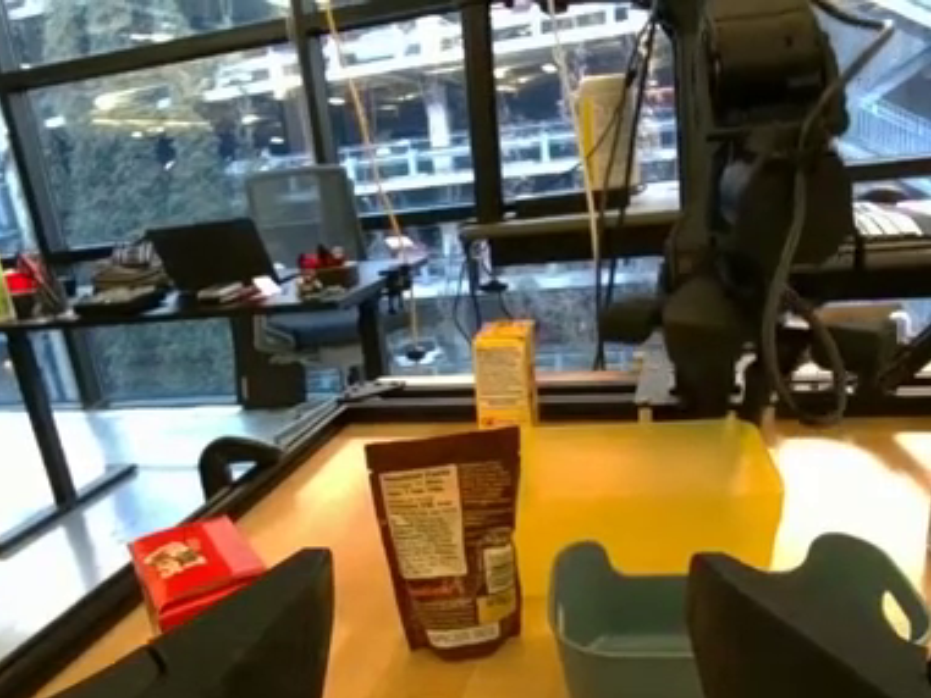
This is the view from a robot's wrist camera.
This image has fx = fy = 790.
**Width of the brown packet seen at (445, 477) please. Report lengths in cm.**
6.6 centimeters

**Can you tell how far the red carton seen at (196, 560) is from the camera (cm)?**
30.1 centimeters

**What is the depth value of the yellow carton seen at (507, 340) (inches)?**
23.4 inches

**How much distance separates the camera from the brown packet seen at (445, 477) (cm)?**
40.3 centimeters

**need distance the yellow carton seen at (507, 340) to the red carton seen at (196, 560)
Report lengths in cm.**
35.0 centimeters

